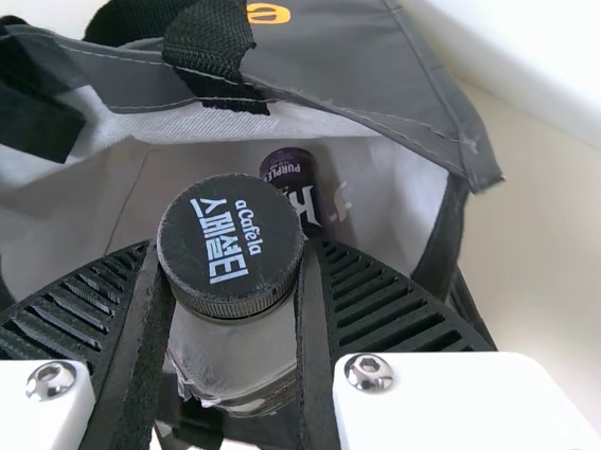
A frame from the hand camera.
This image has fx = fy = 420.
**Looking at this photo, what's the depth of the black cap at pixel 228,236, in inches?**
Around 4.2 in

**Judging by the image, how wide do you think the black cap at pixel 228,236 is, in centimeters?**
Around 3.6 cm

